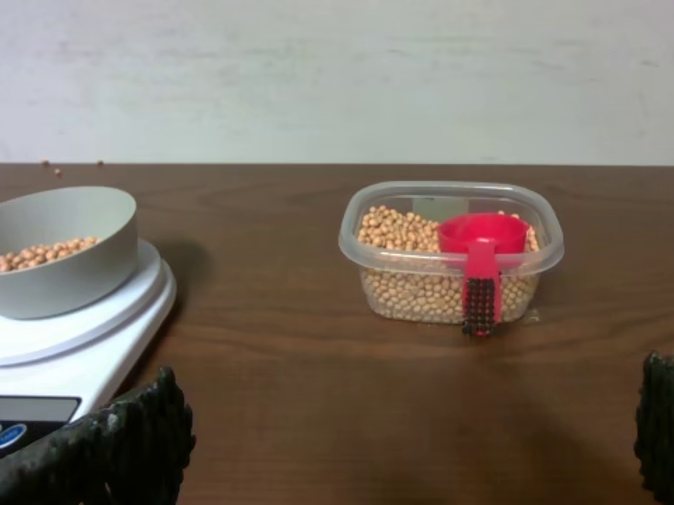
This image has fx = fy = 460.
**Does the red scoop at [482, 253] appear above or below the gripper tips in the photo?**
In the photo, the red scoop at [482, 253] is above the gripper tips.

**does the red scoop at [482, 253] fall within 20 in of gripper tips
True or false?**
True

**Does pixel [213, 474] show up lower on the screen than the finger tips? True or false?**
True.

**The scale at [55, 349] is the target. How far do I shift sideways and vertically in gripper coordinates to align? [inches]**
It's 8.7 in to the left and 4.2 in down in the gripper's frame.

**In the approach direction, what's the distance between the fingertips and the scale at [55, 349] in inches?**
About 6.3 in, forward only.

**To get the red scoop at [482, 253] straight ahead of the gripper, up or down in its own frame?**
It's down.

